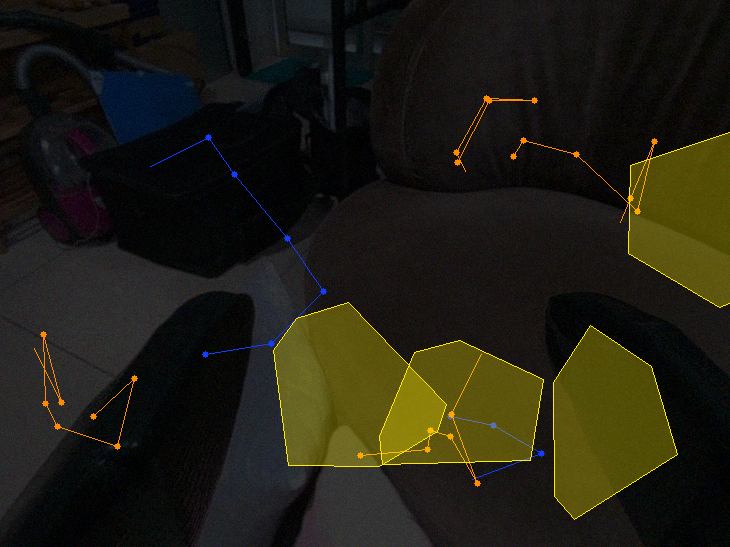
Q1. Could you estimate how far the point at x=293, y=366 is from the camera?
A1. 492 mm

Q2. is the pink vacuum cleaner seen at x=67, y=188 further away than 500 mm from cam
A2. yes

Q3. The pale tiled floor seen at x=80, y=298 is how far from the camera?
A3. 1073 mm

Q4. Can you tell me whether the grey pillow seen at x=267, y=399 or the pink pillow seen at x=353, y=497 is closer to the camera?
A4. the pink pillow

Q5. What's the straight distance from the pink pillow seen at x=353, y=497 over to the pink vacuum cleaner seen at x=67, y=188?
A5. 1070 mm

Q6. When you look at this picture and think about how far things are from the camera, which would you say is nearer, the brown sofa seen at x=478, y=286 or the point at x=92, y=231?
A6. the brown sofa seen at x=478, y=286

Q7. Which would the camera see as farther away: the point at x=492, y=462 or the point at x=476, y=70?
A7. the point at x=476, y=70

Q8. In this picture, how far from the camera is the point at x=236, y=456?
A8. 443 mm

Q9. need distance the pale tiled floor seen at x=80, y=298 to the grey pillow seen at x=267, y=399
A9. 831 mm

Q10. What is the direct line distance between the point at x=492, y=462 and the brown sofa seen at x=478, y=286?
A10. 187 mm

